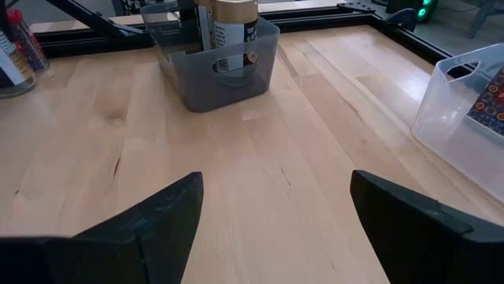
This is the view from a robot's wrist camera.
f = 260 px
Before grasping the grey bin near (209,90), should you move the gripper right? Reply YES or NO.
NO
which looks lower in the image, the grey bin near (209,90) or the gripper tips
the gripper tips
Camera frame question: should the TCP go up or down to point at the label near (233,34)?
up
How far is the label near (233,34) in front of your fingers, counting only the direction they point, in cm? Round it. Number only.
25
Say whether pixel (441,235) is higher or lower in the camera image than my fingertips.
lower
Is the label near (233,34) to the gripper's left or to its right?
left
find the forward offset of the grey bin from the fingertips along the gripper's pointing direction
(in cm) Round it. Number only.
22
